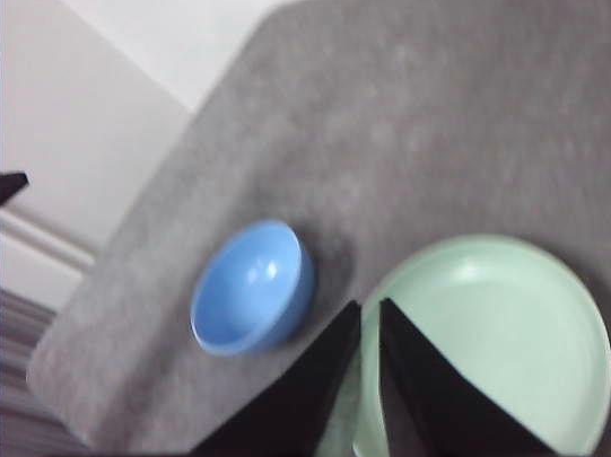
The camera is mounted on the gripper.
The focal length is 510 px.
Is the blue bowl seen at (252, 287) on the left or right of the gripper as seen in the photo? left
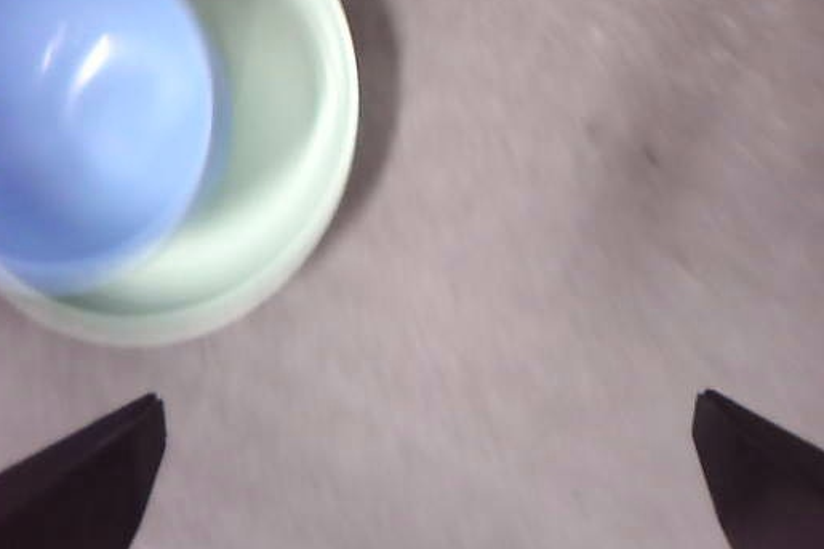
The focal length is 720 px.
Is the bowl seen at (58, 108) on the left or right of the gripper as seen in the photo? left
